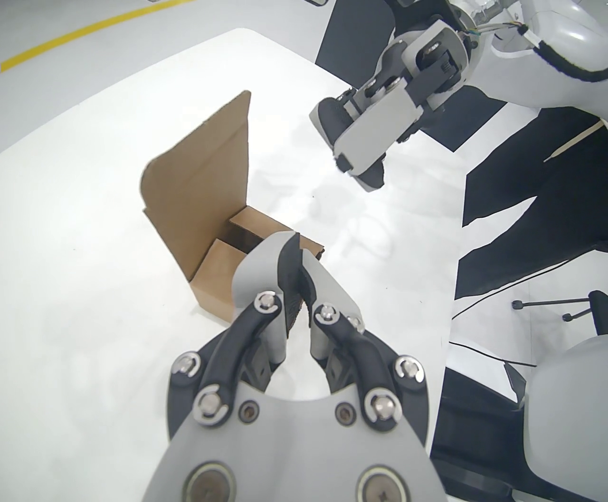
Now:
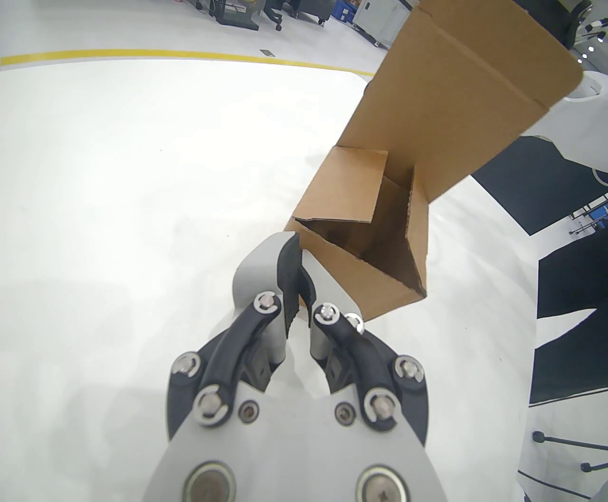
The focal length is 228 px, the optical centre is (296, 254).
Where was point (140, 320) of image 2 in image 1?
[126, 403]
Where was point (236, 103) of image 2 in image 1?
[121, 151]
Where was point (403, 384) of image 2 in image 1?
on the gripper
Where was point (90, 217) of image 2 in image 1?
[52, 344]
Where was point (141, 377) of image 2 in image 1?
[144, 437]
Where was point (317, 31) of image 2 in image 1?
out of view
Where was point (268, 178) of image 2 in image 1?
hidden
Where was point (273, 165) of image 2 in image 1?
hidden
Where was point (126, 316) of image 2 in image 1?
[115, 405]
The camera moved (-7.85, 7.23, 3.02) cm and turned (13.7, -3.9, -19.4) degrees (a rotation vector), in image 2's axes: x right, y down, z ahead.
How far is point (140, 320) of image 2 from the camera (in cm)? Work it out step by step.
Same point in image 1: (126, 403)
Lens distortion: too large to triangulate
Estimated depth ≈ 12.9 cm
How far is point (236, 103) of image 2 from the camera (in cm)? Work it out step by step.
Same point in image 1: (121, 151)
Lens distortion: too large to triangulate
Estimated depth ≈ 28.7 cm
